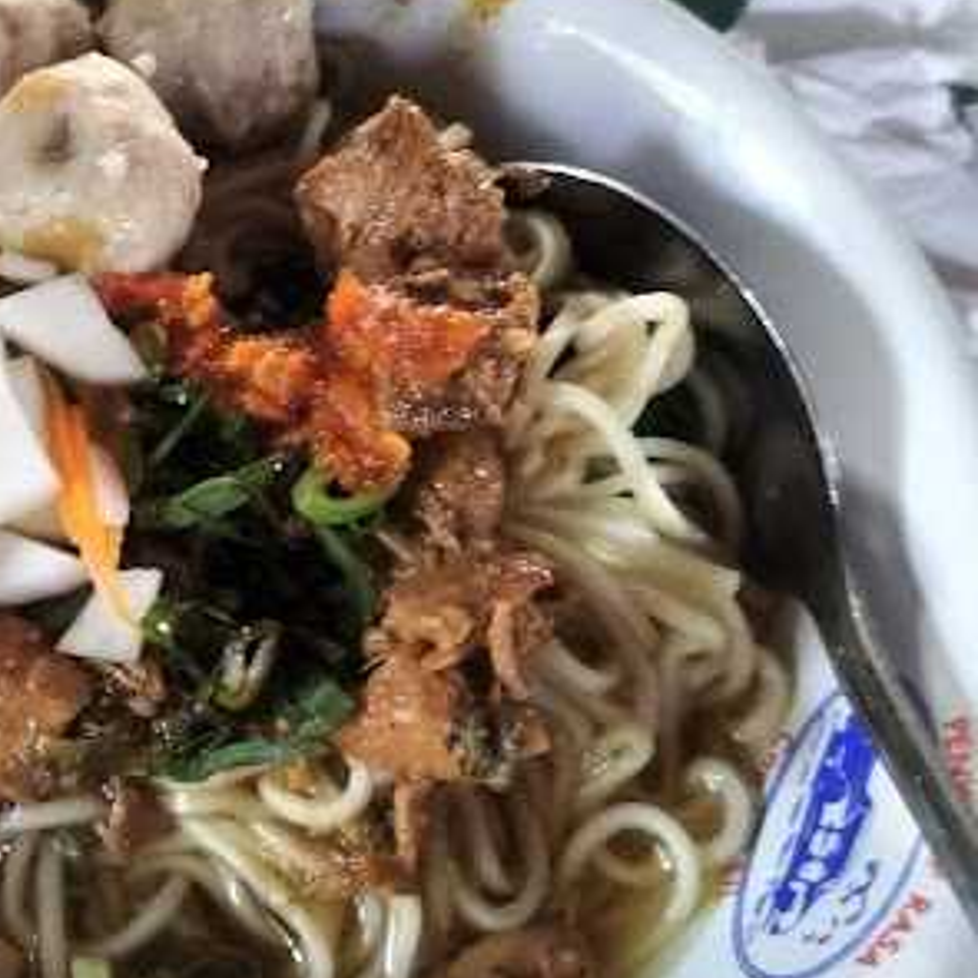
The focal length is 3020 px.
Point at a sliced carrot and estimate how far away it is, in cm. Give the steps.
Position in the image: (84, 498)
Edges: (48, 376), (127, 621)
Size in the image = sqrt((127 - 48)^2 + (621 - 376)^2) = 257 px
Real size: about 2.8 cm
Depth = focal length * real size / size in the image = 3020 * 2.8 / 257 = 32.9 cm
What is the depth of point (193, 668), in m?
0.334
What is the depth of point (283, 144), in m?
0.369
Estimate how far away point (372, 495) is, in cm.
33.2
